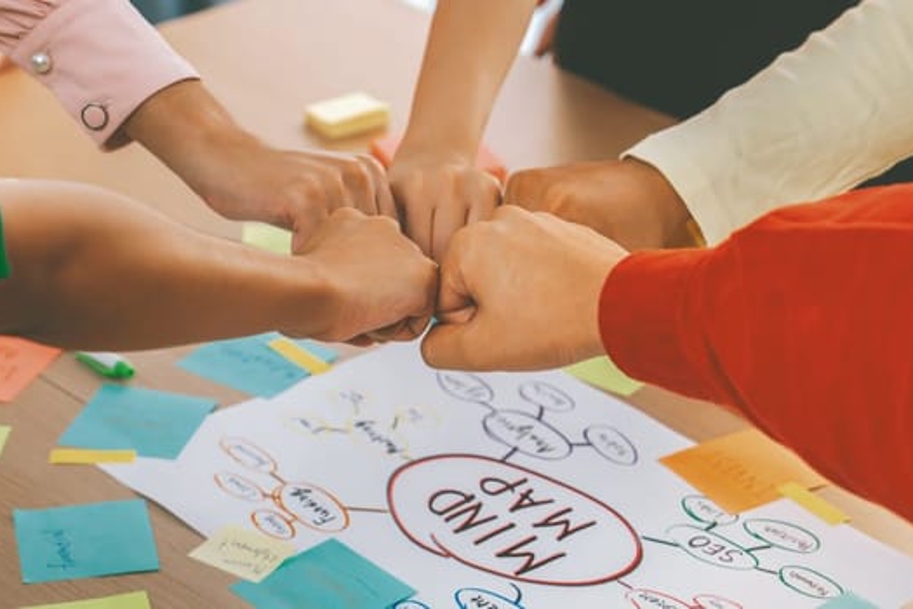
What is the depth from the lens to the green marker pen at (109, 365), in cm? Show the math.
Edge pixels: (76, 360), (135, 369)
True span parallel to the image plane: about 3.9 cm
Span in pixels = sqrt((135 - 76)^2 + (369 - 360)^2) = 60 px
Focal length: about 1700 px
Depth = focal length * true span / span in pixels = 1700 * 3.9 / 60 = 110.5 cm
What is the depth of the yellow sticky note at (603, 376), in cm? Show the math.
Edge pixels: (564, 369), (643, 386)
True span parallel to the image plane: about 5.3 cm
Span in pixels = sqrt((643 - 564)^2 + (386 - 369)^2) = 81 px
Depth = focal length * true span / span in pixels = 1700 * 5.3 / 81 = 111.2 cm
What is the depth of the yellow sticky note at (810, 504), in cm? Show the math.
Edge pixels: (784, 485), (847, 522)
True span parallel to the image plane: about 4.3 cm
Span in pixels = sqrt((847 - 784)^2 + (522 - 485)^2) = 73 px
Depth = focal length * true span / span in pixels = 1700 * 4.3 / 73 = 100.1 cm
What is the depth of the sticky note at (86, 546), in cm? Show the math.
Edge pixels: (16, 547), (154, 533)
True span parallel to the image plane: about 7.7 cm
Span in pixels = sqrt((154 - 16)^2 + (547 - 533)^2) = 139 px
Depth = focal length * true span / span in pixels = 1700 * 7.7 / 139 = 94.2 cm
